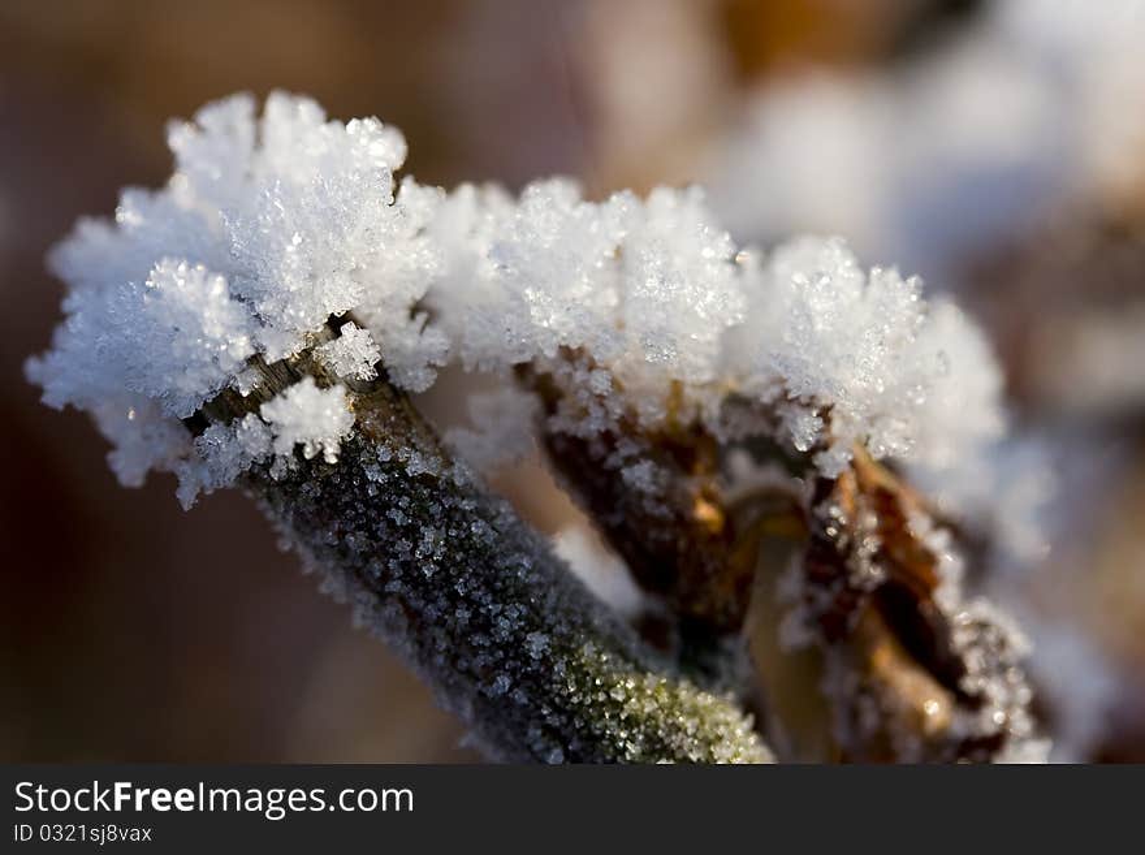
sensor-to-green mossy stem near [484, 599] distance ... 58 millimeters.
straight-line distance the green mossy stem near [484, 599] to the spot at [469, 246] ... 13 millimeters.
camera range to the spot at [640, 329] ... 61 millimeters.
